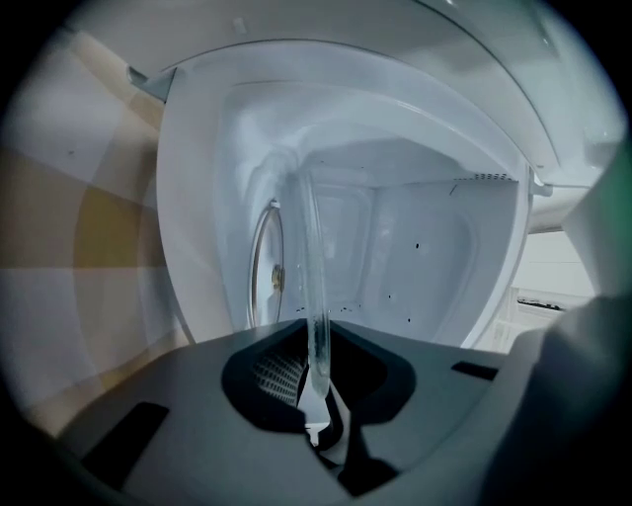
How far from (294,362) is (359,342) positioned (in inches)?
1.79

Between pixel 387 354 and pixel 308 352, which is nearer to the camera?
pixel 387 354

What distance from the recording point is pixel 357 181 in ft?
0.81

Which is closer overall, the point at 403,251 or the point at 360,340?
the point at 360,340

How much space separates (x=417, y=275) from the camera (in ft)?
0.60

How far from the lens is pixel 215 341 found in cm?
6.4

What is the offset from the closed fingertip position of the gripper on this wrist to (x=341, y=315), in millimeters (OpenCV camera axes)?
(51, 92, 208)

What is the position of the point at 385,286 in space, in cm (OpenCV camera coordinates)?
(13.5, 6.7, 26.6)

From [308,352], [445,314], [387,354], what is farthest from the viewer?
[445,314]

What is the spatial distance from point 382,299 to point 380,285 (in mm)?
30

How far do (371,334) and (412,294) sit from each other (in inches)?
6.39

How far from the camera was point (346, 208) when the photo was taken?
0.29 meters

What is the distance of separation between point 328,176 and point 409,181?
0.424 feet

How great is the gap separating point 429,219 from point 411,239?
0.05 m

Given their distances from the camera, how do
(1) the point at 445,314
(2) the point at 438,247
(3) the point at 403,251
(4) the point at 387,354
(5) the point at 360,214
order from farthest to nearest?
(5) the point at 360,214
(3) the point at 403,251
(2) the point at 438,247
(1) the point at 445,314
(4) the point at 387,354

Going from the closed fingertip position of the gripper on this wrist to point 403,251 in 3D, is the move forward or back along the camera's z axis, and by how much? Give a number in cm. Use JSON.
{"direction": "forward", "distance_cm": 11.1}

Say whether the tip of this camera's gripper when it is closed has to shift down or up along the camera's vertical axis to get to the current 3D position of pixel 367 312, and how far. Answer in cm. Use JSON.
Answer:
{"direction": "down", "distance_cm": 8.2}

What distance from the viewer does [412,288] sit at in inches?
7.60

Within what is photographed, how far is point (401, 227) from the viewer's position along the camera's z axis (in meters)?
0.22

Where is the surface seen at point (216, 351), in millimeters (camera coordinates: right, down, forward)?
(-48, 49, 57)

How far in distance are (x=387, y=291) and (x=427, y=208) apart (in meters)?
0.16

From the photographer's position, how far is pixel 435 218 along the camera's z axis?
141 millimetres

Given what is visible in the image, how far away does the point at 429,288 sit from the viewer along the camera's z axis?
15.5 centimetres

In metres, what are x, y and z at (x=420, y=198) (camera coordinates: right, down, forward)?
(0.136, -0.069, 0.165)

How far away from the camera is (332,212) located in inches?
11.75

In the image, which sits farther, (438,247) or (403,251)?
(403,251)

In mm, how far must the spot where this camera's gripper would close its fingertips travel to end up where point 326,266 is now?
221
